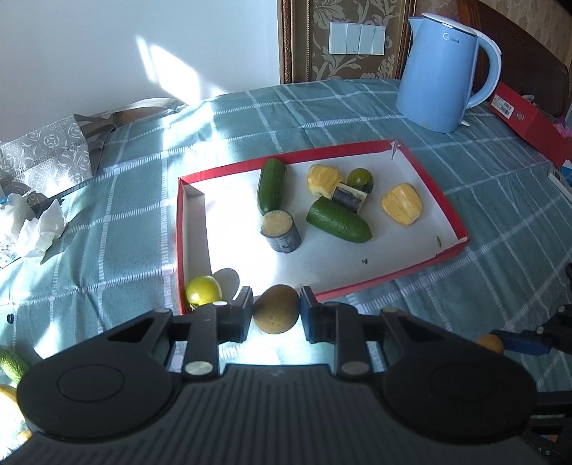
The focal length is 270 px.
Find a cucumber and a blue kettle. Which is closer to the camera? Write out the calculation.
Cucumber: at (326, 215), depth ≈ 27.6 cm
Blue kettle: at (433, 96), depth ≈ 40.1 cm
Comparison: 27.6 < 40.1
Closer: cucumber
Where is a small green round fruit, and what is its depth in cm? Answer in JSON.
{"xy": [360, 178], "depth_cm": 31.1}
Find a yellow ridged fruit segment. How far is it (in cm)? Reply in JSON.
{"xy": [400, 202], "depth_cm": 28.9}
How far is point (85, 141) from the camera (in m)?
0.347
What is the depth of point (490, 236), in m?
0.289
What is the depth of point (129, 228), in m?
0.313
